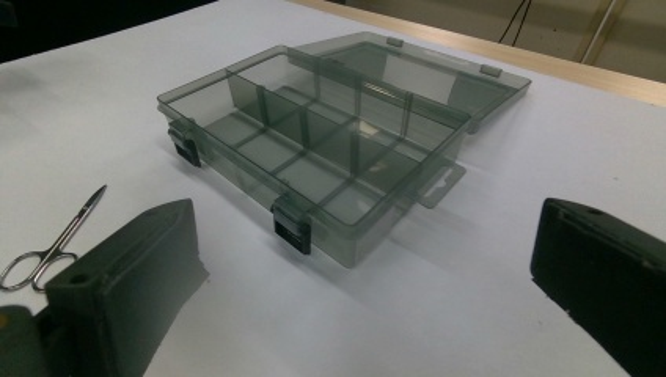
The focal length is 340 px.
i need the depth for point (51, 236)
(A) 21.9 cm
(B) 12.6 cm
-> (A)
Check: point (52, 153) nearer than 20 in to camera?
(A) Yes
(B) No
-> (A)
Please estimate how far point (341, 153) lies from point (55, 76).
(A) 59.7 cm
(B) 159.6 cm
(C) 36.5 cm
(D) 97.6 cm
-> (C)
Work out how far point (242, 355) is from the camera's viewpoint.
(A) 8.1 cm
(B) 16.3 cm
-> (B)
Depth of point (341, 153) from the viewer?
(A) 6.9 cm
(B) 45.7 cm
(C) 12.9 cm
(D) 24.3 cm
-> (D)
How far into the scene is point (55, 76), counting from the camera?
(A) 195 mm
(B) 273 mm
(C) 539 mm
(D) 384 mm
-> (D)
